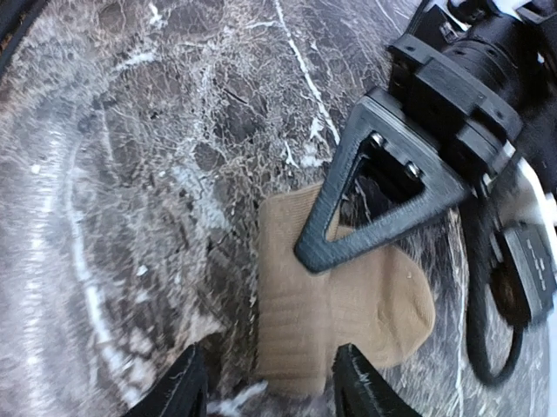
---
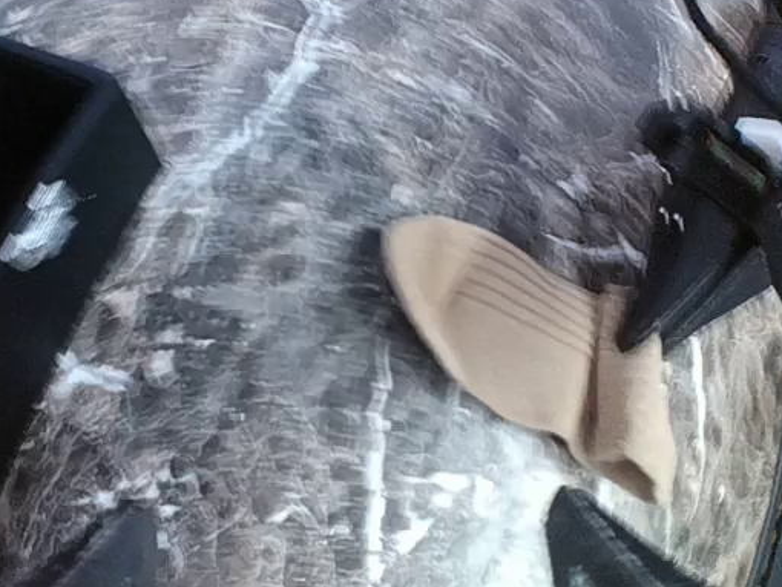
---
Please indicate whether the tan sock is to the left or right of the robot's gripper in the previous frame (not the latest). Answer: right
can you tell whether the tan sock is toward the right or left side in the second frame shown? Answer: right
